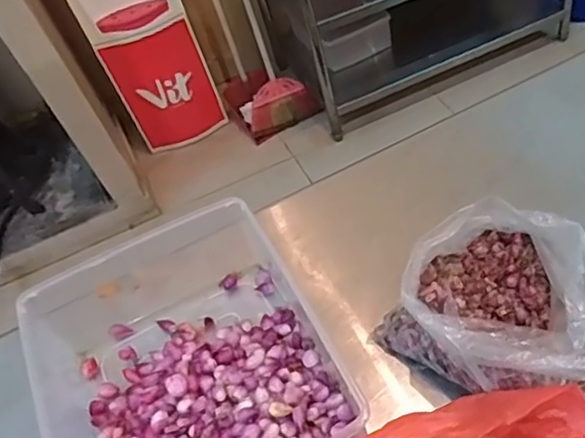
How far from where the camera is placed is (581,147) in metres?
0.895

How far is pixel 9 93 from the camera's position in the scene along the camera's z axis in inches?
83.60

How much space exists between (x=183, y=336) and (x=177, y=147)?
1515 mm

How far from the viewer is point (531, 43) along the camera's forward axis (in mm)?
2251

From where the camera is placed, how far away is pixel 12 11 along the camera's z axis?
1.602 metres

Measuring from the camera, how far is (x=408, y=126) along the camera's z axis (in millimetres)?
2118

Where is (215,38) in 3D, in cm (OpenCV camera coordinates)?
(-25.7, -65.0, 232.7)

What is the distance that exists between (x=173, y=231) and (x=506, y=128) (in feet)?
1.862

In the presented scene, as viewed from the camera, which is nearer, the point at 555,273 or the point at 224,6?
the point at 555,273

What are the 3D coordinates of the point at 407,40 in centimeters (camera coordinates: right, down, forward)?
(42.1, -64.1, 217.6)

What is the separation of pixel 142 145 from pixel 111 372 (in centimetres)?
153.6

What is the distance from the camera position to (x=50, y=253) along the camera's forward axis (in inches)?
80.30

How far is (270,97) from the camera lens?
214.3 cm

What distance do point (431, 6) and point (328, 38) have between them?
1.229ft

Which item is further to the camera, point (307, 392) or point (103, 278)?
point (103, 278)

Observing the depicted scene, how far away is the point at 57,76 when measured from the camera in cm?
172.8

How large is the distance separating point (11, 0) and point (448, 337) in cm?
141.2

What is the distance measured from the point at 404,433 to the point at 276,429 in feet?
0.510

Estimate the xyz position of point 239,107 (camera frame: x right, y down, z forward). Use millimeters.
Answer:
(-176, -410, 2342)

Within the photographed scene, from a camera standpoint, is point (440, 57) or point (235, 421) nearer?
point (235, 421)

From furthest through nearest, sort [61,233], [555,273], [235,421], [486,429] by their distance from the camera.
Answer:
[61,233] > [235,421] > [555,273] > [486,429]

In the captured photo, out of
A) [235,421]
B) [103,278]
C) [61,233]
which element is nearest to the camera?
[235,421]

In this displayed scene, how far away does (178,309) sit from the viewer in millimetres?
842
